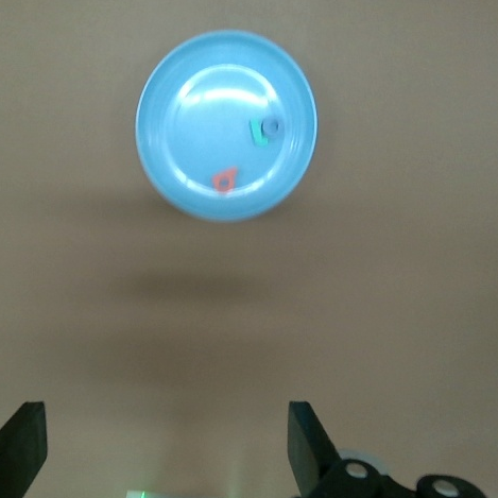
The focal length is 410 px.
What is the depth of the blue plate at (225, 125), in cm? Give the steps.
Actual span ≈ 19.9 cm
Edge pixels: (226, 31), (226, 220)
Apparent span = 220 - 31 = 189 px
Distance from the camera = focal length * actual span / apparent span = 410 * 19.9 / 189 = 43.2 cm
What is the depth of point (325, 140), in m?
0.47
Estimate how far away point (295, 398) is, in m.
0.58
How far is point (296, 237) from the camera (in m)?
0.51
